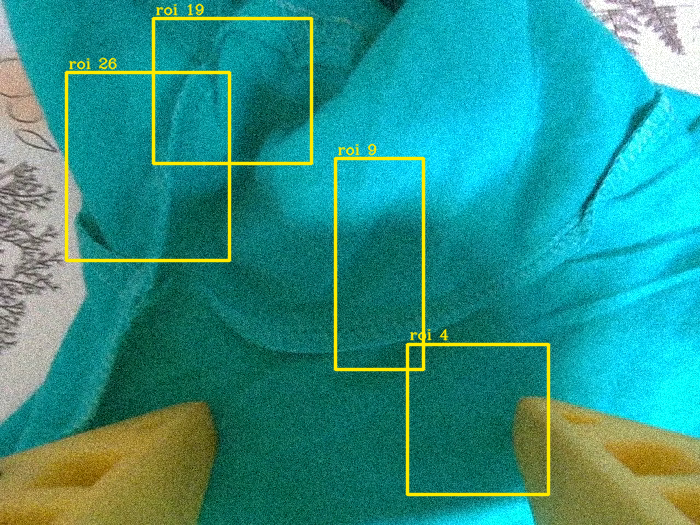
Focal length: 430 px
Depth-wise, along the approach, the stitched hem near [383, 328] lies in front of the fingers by 1.1 centimetres.
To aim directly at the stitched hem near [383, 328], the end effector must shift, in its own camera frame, up.
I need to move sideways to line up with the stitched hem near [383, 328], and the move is 0.5 centimetres right.
